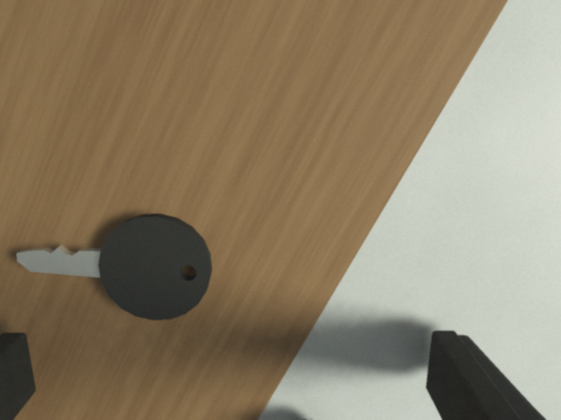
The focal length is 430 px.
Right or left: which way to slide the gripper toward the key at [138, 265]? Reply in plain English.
Horizontally, the key at [138, 265] is offset from the gripper to the left.
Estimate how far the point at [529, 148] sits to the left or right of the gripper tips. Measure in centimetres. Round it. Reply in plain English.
Seen from the wrist camera, the point at [529, 148] is offset from the fingertips by 7 centimetres to the right.
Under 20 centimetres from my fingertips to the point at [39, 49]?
yes
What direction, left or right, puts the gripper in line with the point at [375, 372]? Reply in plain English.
For alignment with the point at [375, 372], the direction of travel is right.
